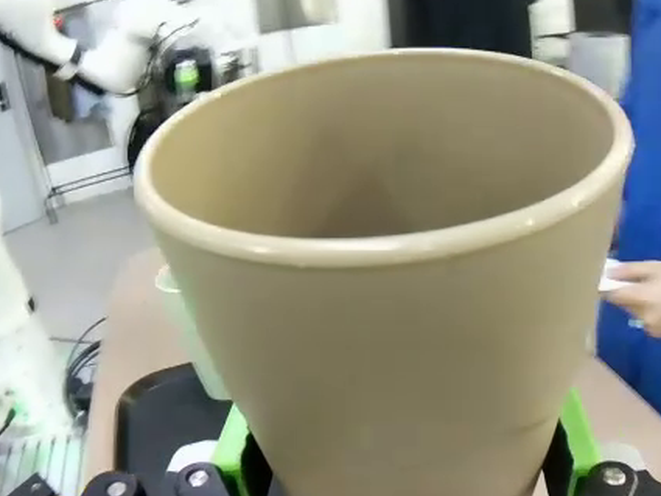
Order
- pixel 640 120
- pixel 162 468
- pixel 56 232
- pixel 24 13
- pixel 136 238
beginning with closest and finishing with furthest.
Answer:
pixel 162 468
pixel 640 120
pixel 24 13
pixel 136 238
pixel 56 232

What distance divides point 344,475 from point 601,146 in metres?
0.070

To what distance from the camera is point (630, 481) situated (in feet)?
0.288

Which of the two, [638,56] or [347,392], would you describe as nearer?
[347,392]

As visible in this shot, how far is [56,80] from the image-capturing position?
11.366 feet

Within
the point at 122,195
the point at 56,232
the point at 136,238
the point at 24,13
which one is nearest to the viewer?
the point at 24,13

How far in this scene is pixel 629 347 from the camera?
676 millimetres

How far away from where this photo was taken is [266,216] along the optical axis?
12.3 cm

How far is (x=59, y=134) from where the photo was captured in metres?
3.841

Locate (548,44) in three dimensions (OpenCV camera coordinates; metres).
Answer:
(1.269, -1.218, 3.024)

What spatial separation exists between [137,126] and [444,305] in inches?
161.94

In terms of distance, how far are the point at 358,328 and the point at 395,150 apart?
0.228 feet

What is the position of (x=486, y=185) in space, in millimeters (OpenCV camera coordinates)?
(34, -14, 120)

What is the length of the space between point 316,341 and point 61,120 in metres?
4.312

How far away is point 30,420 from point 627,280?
0.896 meters

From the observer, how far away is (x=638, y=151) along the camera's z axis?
2.092 ft

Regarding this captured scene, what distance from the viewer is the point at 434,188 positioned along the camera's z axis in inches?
5.04

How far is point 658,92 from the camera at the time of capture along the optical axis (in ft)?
1.925

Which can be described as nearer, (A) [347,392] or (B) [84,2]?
(A) [347,392]

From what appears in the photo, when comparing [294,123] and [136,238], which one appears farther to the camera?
[136,238]

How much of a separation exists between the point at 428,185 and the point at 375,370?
68 millimetres

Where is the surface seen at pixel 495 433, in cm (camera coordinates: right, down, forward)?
(2.5, 2.9, 8.3)

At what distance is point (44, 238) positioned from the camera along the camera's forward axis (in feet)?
11.853
